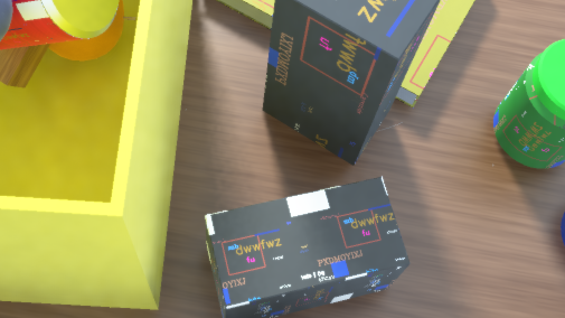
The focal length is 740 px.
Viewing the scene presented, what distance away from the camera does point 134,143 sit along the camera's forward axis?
0.375 meters

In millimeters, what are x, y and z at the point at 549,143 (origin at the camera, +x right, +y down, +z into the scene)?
(206, -12, 573)

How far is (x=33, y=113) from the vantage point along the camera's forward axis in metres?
0.603

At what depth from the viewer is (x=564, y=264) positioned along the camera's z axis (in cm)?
59.1

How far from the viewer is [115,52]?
63.1cm

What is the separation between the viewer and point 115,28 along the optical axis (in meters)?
0.588

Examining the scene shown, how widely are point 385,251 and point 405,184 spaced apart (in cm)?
11.7

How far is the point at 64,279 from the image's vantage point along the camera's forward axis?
47.6 cm

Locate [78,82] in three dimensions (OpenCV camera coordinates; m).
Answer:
(-0.169, -0.064, 0.617)

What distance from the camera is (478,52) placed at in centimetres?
66.2

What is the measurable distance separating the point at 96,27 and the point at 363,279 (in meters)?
0.244

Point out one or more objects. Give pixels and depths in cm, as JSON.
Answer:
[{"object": "jar", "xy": [559, 103], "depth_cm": 53.3}, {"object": "box", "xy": [304, 251], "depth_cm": 49.9}]

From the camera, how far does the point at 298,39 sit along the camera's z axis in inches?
19.62
